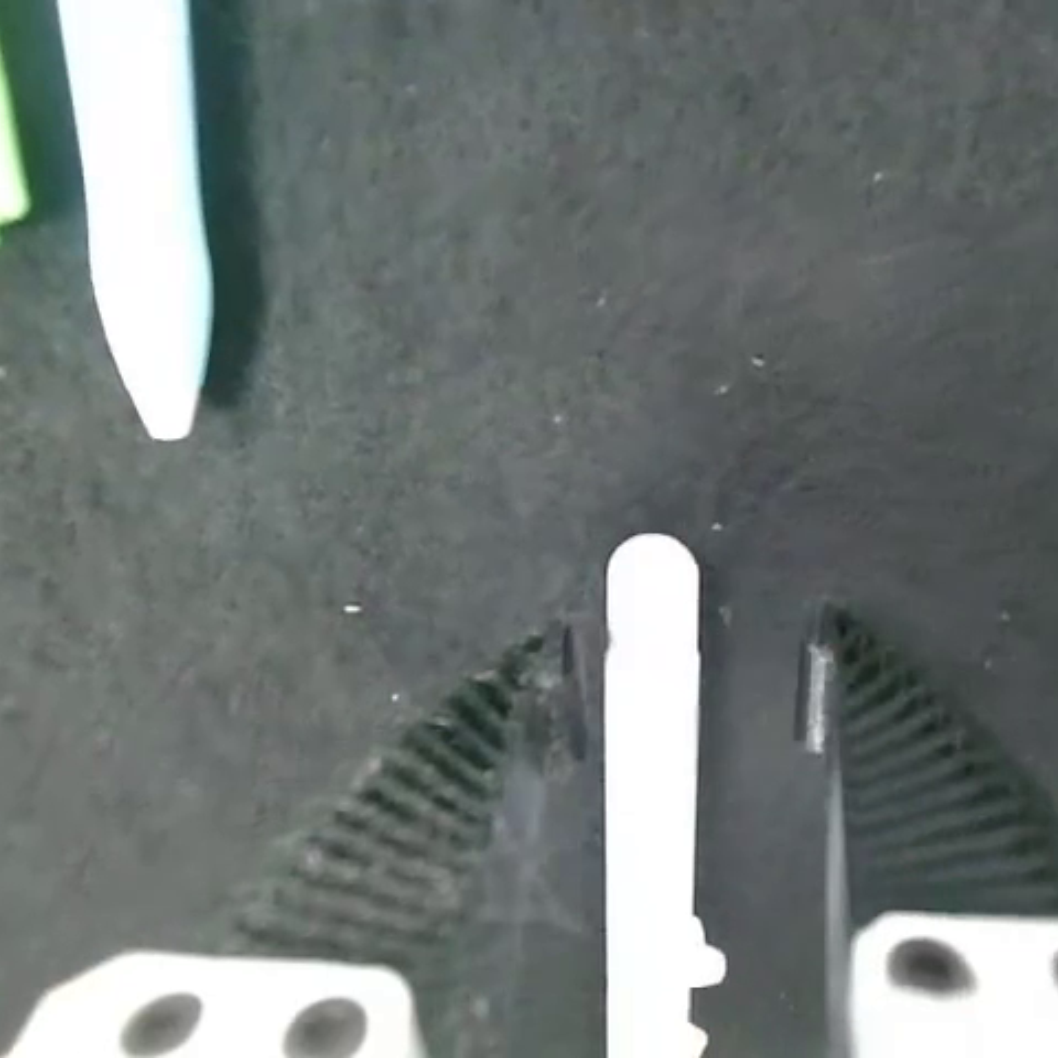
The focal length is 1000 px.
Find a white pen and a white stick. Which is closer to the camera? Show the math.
White pen: pixel (133, 45), depth: about 10.3 cm
White stick: pixel (655, 633), depth: about 13.3 cm
Compare the depths: 10.3 < 13.3
Answer: white pen
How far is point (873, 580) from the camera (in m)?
0.136
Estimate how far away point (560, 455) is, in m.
0.128
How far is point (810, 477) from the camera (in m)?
0.130
